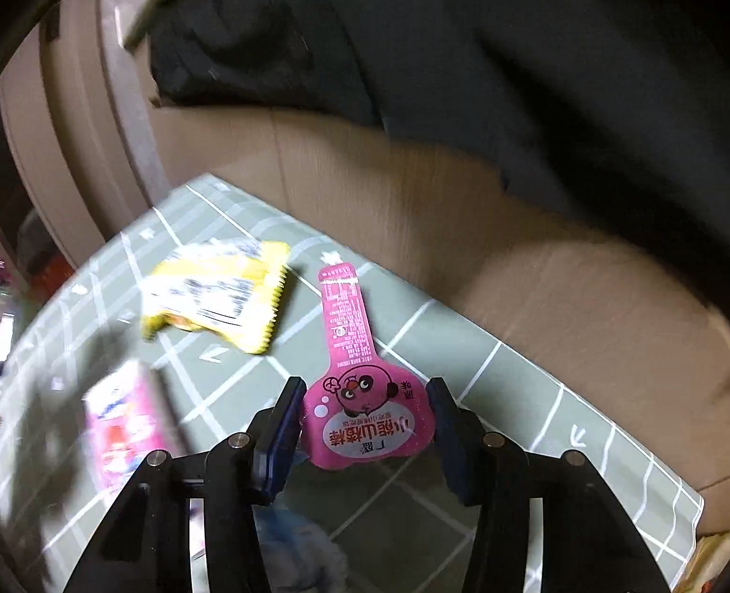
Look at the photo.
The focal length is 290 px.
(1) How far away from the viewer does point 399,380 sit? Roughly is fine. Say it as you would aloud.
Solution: eleven centimetres
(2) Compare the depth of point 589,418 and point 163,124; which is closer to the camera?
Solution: point 589,418
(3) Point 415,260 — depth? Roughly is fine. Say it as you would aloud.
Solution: seventeen centimetres
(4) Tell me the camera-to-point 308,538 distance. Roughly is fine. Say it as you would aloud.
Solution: nine centimetres
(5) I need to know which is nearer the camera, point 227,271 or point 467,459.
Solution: point 467,459
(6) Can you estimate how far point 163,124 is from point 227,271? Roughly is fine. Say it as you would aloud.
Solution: forty-three centimetres
